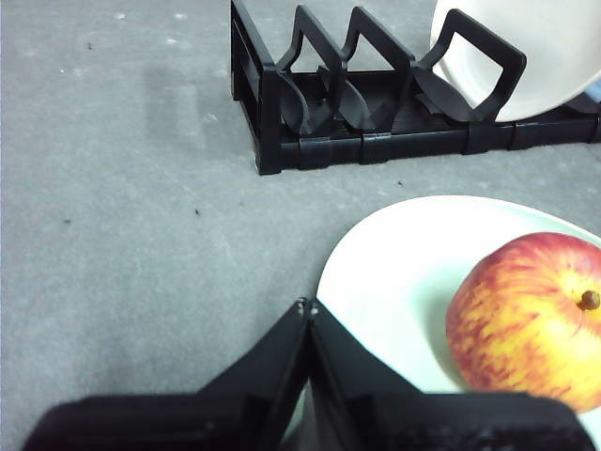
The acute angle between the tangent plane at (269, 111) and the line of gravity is 1 deg.
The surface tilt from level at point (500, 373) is 78 deg.
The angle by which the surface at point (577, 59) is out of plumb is 19 deg.
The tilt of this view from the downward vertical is 46 deg.
